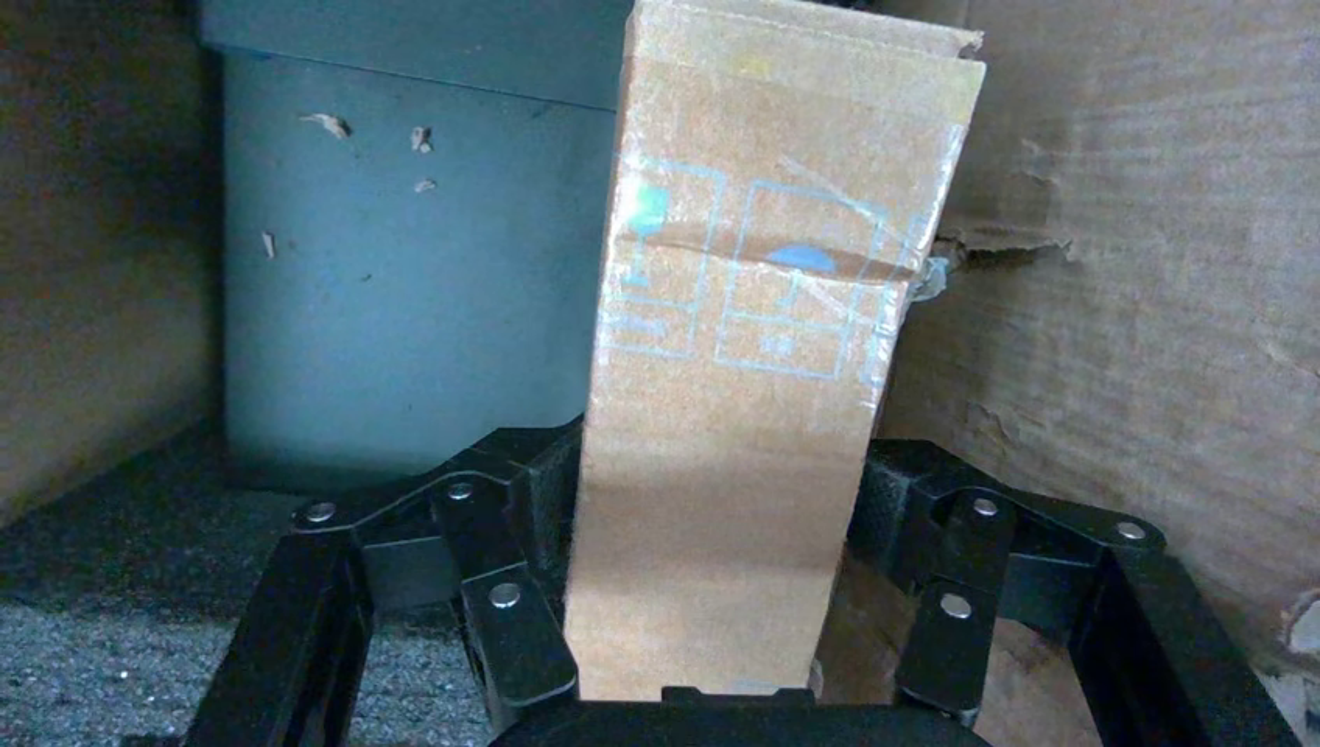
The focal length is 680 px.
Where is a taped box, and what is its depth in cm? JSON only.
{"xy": [794, 108], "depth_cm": 10.8}
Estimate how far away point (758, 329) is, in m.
0.119
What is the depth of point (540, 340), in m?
0.326
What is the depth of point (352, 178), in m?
0.296
